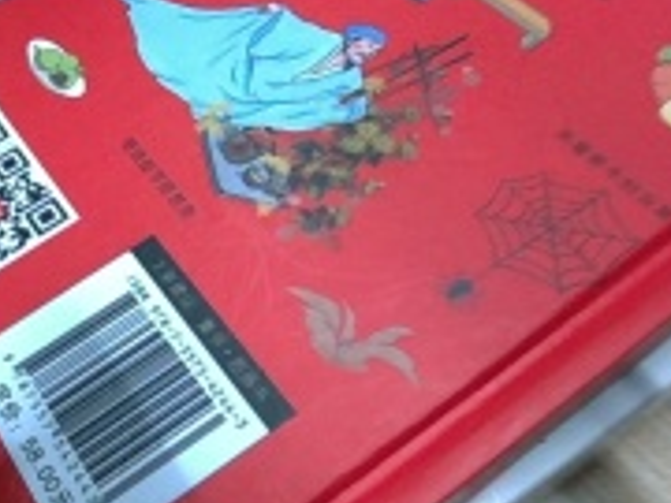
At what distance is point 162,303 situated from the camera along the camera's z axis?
0.107 metres

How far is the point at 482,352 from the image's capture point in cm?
10.1

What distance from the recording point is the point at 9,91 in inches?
5.17

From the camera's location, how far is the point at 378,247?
0.360ft

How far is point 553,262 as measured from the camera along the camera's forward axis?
4.23 inches

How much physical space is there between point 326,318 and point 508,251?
0.026 m

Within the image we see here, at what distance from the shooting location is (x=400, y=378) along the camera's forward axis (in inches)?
3.93

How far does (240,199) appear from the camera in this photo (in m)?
0.116

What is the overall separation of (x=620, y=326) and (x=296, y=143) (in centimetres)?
5.1

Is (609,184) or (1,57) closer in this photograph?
(609,184)

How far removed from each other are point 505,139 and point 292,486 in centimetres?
5.8

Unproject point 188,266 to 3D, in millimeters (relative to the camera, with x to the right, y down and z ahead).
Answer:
(-20, 2, 110)

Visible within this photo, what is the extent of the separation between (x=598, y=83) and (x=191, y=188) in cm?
6.1

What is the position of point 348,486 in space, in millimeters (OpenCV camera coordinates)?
(1, 28, 94)

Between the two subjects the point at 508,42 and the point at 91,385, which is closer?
the point at 91,385

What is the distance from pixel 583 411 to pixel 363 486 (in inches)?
1.34

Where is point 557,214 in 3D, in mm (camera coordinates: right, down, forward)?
(29, -5, 111)

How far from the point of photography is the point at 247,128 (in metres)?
0.123

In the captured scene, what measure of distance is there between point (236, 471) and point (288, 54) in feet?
0.223

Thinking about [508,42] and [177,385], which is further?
[508,42]

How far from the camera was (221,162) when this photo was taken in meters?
0.120
